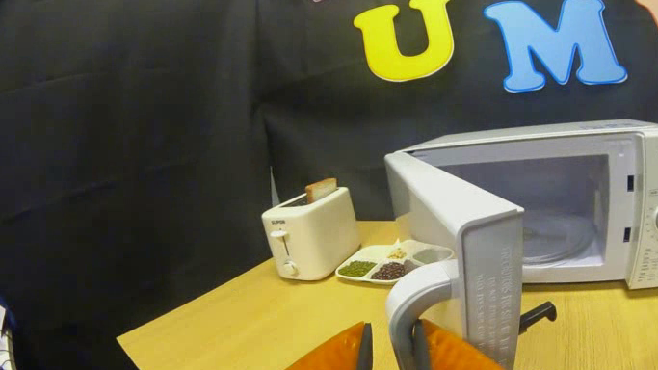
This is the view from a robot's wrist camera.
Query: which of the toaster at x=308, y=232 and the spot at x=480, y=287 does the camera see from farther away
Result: the toaster at x=308, y=232
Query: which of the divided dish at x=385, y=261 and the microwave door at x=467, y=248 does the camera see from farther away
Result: the divided dish
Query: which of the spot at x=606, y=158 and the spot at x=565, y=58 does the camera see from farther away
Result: the spot at x=565, y=58
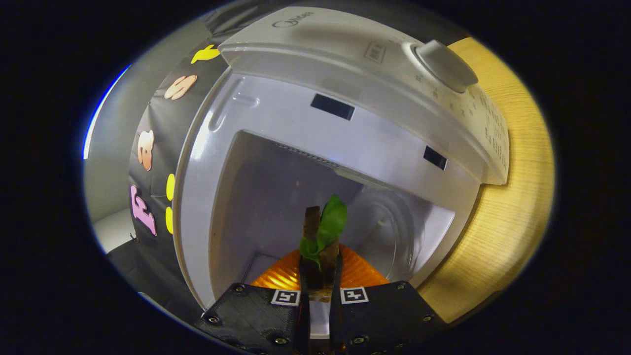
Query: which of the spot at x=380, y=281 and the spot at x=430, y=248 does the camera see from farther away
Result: the spot at x=430, y=248
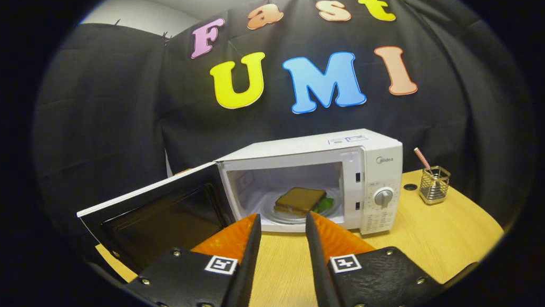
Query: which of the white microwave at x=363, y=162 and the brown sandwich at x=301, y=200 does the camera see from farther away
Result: the brown sandwich
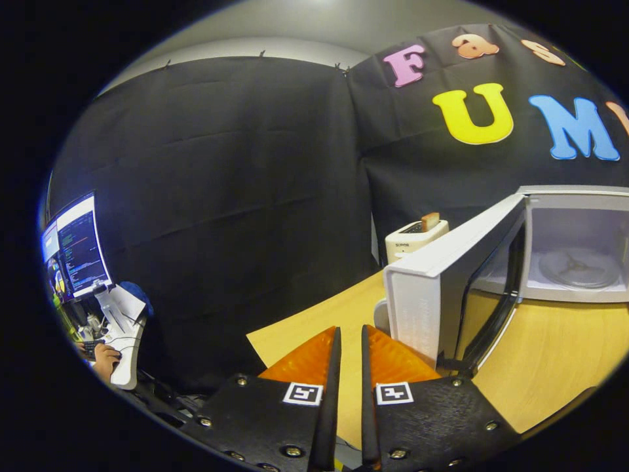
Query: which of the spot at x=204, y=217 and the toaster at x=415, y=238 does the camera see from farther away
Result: the spot at x=204, y=217
